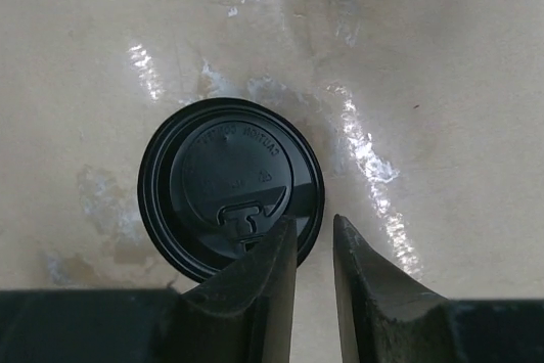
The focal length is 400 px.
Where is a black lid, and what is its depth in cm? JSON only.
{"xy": [226, 167], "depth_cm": 20.4}
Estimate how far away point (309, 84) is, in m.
0.21
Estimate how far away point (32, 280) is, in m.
0.23
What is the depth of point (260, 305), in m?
0.07
